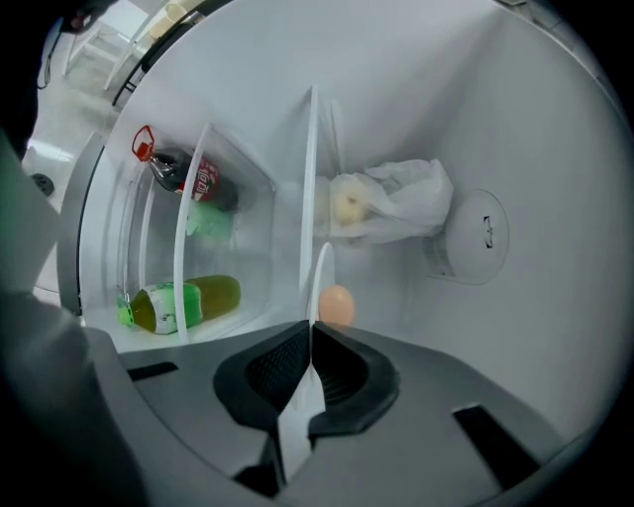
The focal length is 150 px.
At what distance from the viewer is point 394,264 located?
14.47 inches

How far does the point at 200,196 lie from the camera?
0.294 metres

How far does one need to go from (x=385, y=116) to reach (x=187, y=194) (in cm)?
34.0

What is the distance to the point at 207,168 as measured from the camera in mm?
271

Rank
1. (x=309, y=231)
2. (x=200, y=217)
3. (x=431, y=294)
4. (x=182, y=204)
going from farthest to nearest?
1. (x=200, y=217)
2. (x=431, y=294)
3. (x=182, y=204)
4. (x=309, y=231)

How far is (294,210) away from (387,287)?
33.9 centimetres

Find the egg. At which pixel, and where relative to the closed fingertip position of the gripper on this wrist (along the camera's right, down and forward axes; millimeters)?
[337, 304], offset (29, 4, 44)

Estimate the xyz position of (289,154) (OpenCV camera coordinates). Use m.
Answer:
(-0.061, -0.219, 0.310)

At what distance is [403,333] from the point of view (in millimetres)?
300

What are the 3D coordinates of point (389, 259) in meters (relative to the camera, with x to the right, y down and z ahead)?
(0.194, 0.027, 0.372)

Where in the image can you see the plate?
(319, 282)

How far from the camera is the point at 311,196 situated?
134 millimetres

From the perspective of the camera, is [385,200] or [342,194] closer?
[385,200]

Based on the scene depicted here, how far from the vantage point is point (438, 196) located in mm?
162

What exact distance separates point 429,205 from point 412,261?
0.206 metres

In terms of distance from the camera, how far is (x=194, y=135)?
207mm

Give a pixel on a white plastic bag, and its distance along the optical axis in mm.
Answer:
[390, 204], 205 mm

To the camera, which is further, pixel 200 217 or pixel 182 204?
pixel 200 217

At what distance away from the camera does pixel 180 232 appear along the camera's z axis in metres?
0.175

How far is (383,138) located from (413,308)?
37.7cm
